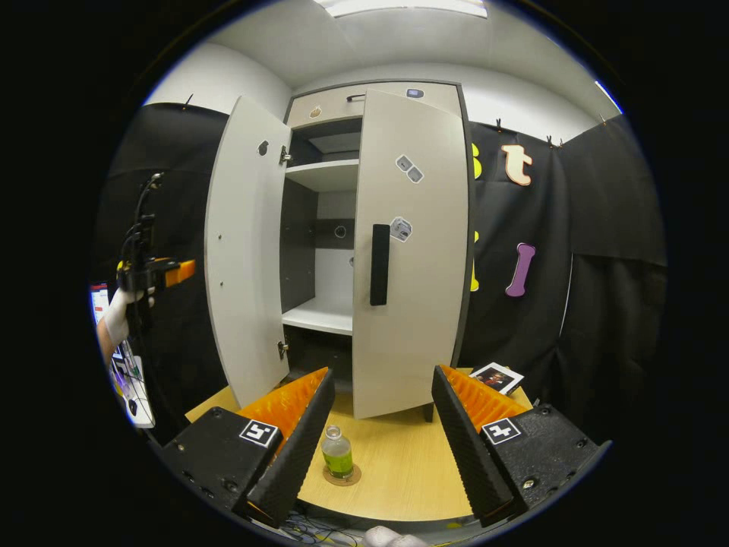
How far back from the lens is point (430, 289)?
0.470 meters
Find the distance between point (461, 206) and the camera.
0.452 meters
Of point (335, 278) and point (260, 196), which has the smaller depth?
point (260, 196)
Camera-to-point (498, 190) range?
0.861 meters
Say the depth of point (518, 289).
0.914 meters
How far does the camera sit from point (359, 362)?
0.434 meters
